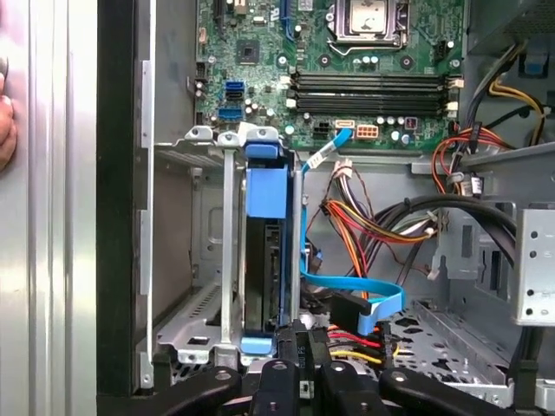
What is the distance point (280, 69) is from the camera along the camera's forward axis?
32.4 cm

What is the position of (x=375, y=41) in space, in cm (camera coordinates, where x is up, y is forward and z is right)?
(15.8, 31.4, 9.0)

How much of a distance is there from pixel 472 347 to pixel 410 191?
0.511 feet

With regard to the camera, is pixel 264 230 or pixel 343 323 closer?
pixel 343 323

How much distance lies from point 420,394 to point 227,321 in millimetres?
118

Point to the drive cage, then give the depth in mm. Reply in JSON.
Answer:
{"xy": [226, 261], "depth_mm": 193}

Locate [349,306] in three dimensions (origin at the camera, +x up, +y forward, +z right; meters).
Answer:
(-0.038, 0.137, 0.029)

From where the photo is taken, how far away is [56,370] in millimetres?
366

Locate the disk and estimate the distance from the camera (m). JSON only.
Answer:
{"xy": [263, 185], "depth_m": 0.187}

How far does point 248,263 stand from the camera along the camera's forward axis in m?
0.19

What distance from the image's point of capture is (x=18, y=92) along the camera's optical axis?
1.160ft

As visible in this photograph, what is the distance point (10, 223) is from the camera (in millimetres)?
360

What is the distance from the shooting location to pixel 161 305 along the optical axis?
0.24m

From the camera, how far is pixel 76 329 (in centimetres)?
36.3

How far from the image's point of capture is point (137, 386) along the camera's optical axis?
183mm

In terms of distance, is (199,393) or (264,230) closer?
(199,393)

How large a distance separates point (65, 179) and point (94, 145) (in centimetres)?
4.8

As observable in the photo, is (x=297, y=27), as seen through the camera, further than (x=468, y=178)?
Yes

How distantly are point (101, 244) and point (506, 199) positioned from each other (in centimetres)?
26.8
